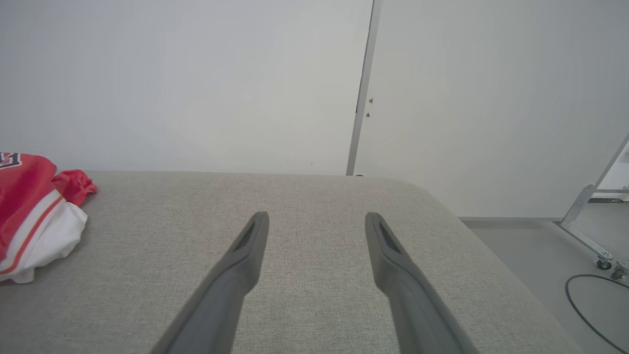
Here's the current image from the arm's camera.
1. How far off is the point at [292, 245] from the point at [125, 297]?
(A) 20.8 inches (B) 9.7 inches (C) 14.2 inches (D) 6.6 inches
D
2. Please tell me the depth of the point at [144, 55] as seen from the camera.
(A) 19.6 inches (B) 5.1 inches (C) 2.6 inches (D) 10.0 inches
A
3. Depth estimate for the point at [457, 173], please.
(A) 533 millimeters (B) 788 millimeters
B
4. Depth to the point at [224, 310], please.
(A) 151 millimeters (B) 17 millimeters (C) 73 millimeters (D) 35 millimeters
C
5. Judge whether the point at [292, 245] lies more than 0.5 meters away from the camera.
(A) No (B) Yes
A
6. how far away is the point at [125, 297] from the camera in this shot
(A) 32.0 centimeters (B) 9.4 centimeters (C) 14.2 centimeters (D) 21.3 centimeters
D
